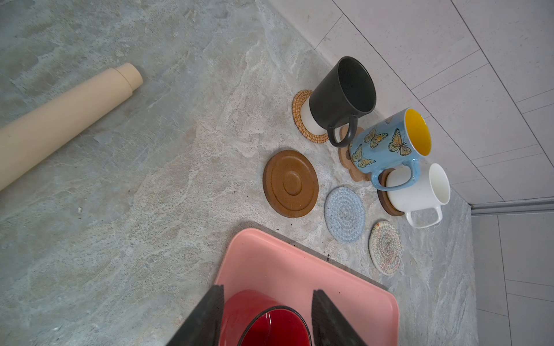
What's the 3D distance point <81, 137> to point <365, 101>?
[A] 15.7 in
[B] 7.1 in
A
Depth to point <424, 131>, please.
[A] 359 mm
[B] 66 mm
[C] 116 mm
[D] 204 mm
A
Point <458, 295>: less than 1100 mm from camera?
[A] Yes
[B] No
A
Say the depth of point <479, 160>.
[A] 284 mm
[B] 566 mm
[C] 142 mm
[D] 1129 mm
B
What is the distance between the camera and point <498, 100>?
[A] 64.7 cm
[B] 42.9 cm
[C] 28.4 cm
B
